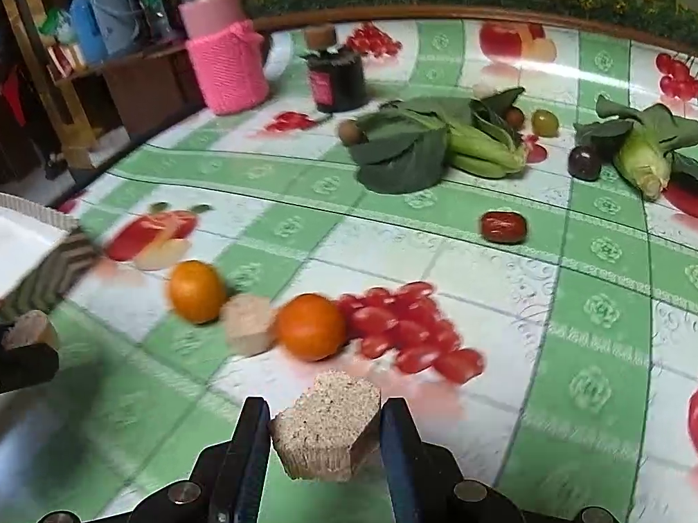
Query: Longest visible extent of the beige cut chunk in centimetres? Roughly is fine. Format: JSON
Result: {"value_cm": 3}
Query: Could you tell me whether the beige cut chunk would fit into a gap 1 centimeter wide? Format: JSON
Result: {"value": false}
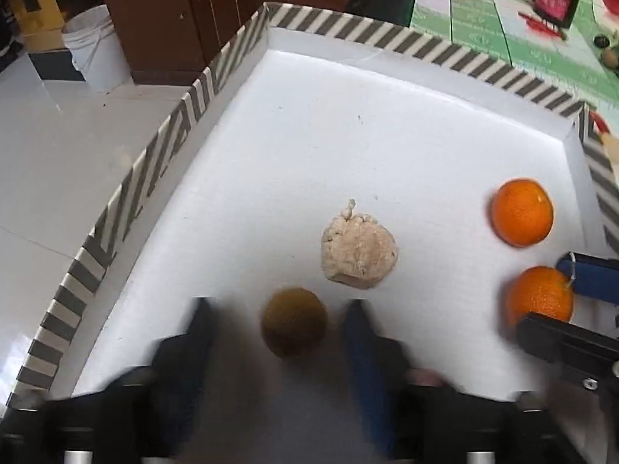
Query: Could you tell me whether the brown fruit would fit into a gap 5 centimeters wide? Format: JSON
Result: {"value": true}
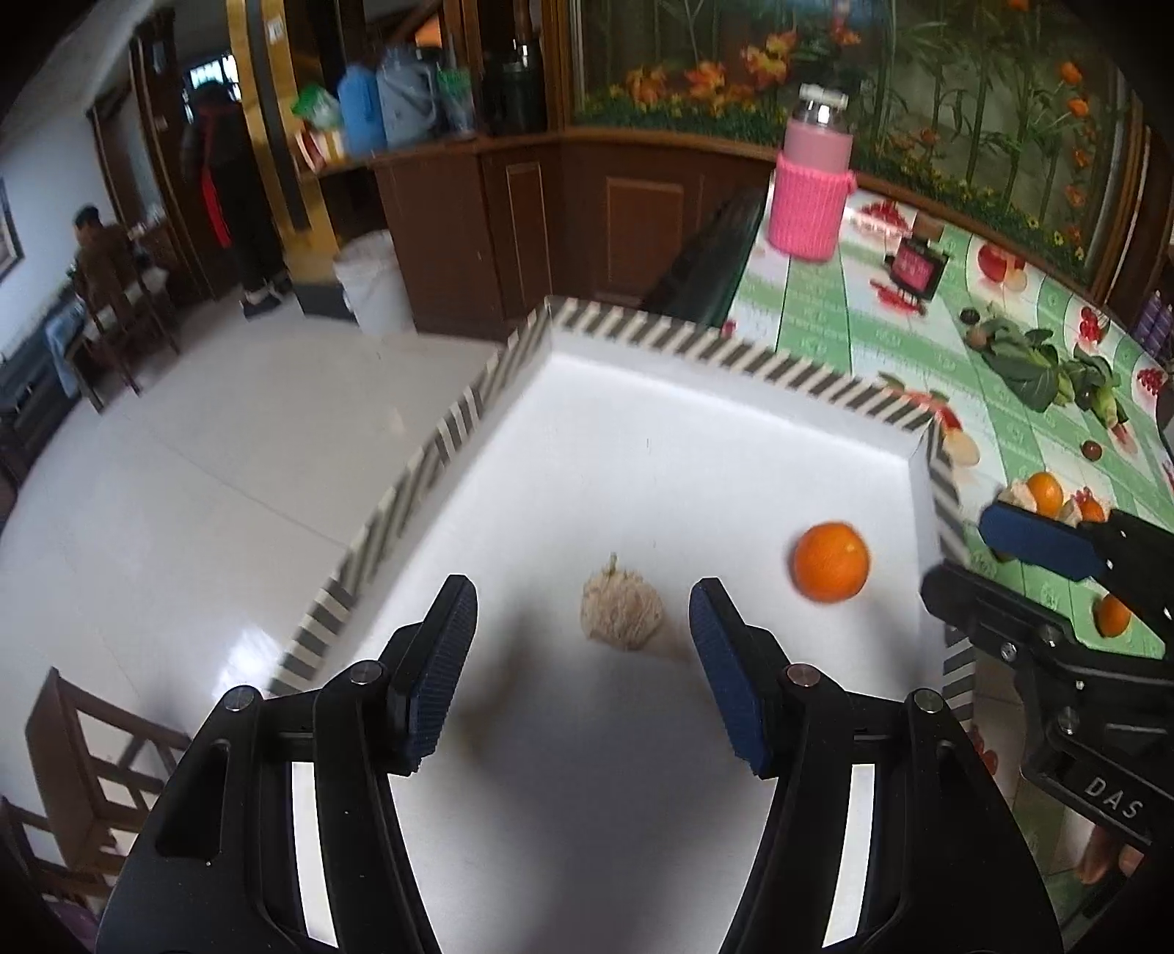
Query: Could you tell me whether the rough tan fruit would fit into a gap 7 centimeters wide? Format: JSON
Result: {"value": true}
